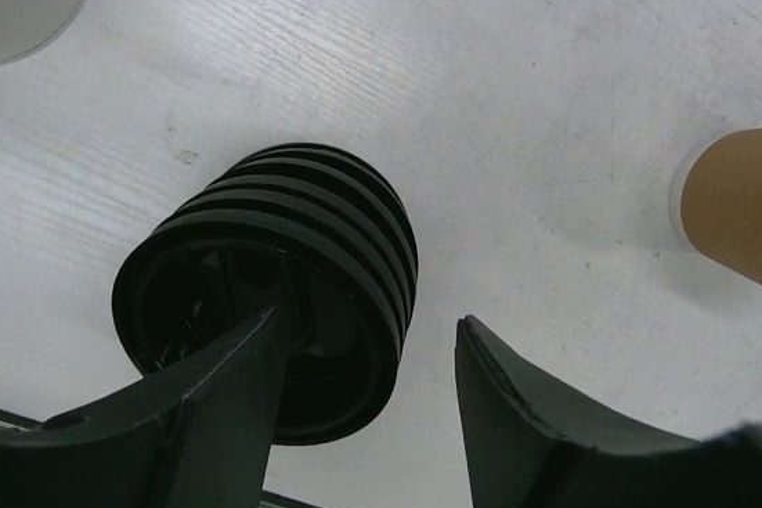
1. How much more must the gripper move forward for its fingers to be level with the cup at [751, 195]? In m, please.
about 0.076 metres
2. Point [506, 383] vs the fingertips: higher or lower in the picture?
lower
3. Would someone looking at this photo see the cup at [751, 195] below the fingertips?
no
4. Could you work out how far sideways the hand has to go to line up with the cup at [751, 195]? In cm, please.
right: 15.0 centimetres
